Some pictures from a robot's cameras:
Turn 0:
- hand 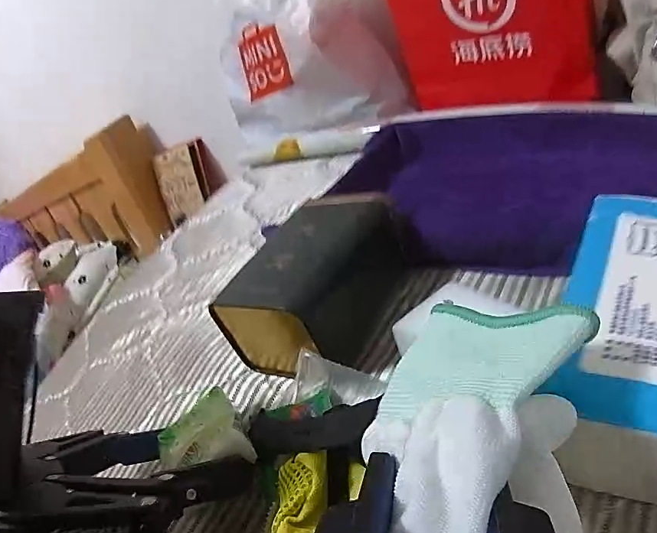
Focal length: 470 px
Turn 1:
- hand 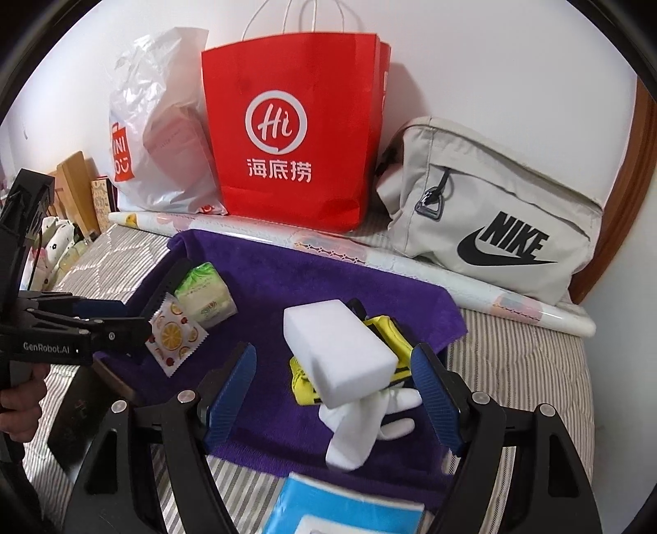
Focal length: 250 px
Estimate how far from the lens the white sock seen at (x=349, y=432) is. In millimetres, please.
153 mm.
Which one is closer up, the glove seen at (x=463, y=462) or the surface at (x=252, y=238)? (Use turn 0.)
The glove seen at (x=463, y=462).
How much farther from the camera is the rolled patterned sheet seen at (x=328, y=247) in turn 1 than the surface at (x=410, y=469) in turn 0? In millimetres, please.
186 mm.
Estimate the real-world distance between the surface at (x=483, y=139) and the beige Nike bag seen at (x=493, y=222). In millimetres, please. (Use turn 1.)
100 mm.
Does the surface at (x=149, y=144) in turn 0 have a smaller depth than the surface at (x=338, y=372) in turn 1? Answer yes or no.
No.
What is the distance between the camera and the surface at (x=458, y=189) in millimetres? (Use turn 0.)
411 mm.
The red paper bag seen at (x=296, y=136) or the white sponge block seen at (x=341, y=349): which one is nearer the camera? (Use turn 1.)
The white sponge block.
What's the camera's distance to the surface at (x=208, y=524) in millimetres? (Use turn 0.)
234 mm.
